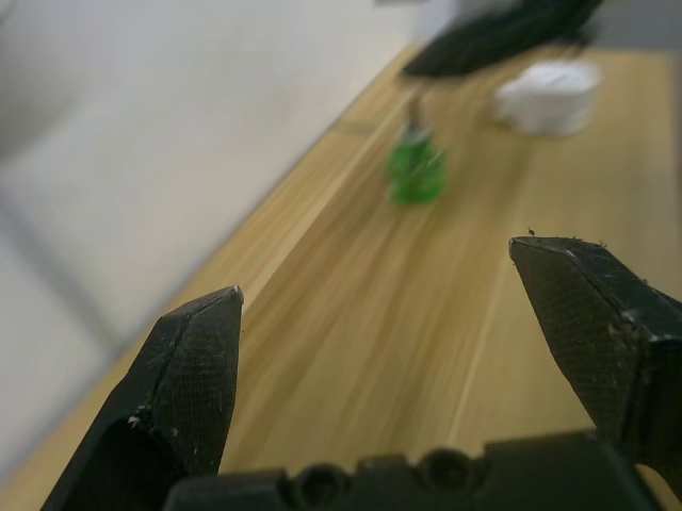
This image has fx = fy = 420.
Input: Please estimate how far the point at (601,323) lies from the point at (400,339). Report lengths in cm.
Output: 16 cm
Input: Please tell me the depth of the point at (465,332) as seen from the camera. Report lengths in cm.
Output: 23 cm
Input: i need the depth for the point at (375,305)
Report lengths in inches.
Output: 10 in
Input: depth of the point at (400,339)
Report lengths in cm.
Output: 23 cm
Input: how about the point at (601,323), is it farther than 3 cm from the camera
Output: Yes
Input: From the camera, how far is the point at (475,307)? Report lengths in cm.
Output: 24 cm
